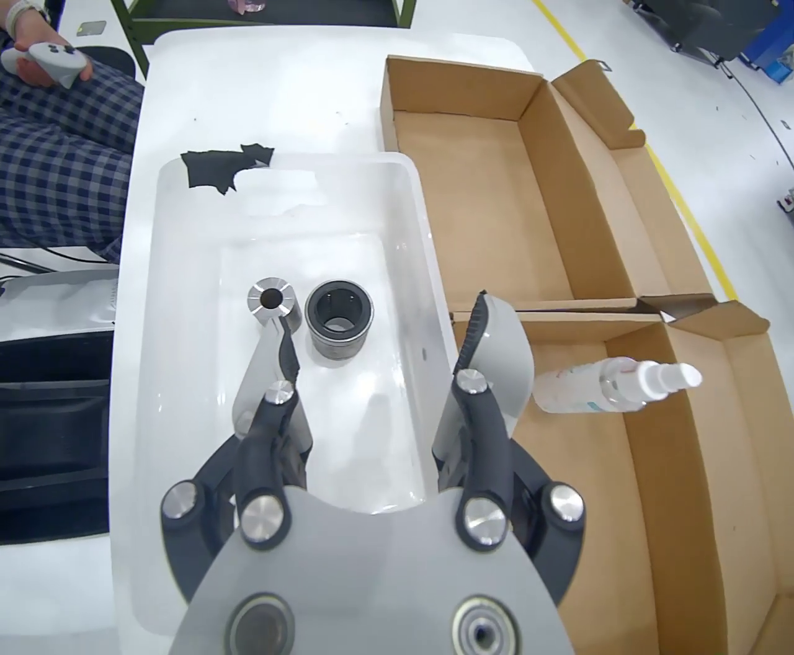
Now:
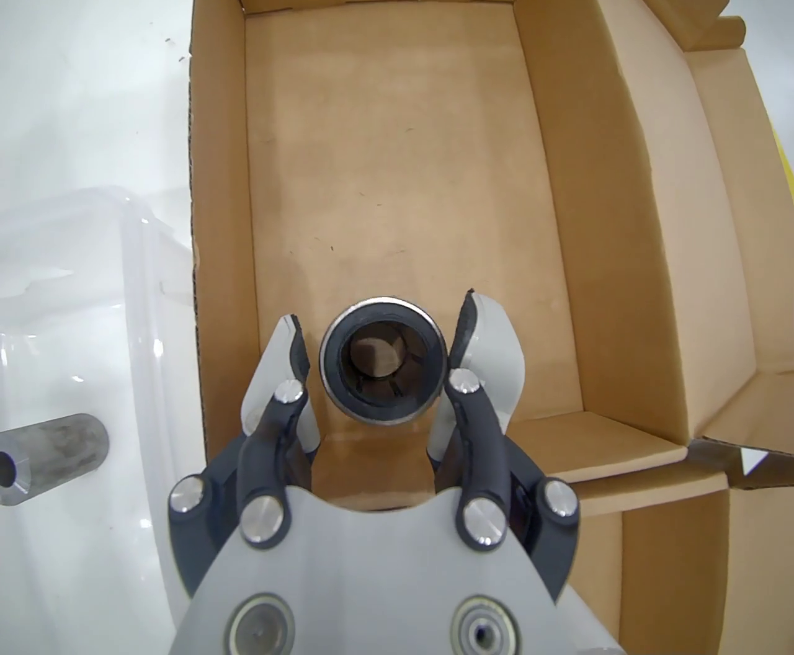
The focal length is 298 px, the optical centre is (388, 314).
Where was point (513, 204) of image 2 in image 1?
[528, 214]
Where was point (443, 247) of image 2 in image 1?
[494, 230]
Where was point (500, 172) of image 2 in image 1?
[519, 198]
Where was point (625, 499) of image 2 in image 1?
[610, 317]
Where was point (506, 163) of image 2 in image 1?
[522, 194]
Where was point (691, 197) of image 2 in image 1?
[616, 205]
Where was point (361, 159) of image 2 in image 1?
[448, 185]
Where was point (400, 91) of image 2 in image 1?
[465, 156]
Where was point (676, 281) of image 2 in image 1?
[613, 231]
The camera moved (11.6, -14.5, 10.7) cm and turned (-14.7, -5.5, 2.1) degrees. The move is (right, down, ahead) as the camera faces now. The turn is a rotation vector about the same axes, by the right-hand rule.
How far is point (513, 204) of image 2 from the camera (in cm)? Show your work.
Same point in image 1: (528, 214)
Lens distortion: small
Corrected for the turn = (528, 214) rotated by (14.7, 5.5, -2.1) degrees = (582, 102)
Parallax in y = 102 - 204 = -102 px
Pixels from centre = 102 - 314 = -212 px
Depth = (focal length * move down - pixels from centre * move ahead) / parallax = (298 * (-14.5) - (-212) * 10.7) / (-102) = (-4321 - (-2268.4)) / (-102) = -2052.6 / (-102) = 20.1 cm
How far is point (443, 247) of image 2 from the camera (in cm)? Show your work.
Same point in image 1: (494, 230)
Lens distortion: small
Corrected for the turn = (494, 230) rotated by (14.7, 5.5, -2.1) degrees = (538, 127)
Parallax in y = 127 - 247 = -120 px
Pixels from centre = 127 - 314 = -187 px
Depth = (focal length * move down - pixels from centre * move ahead) / parallax = (298 * (-14.5) - (-187) * 10.7) / (-120) = (-4321 - (-2000.9)) / (-120) = -2320.1 / (-120) = 19.3 cm
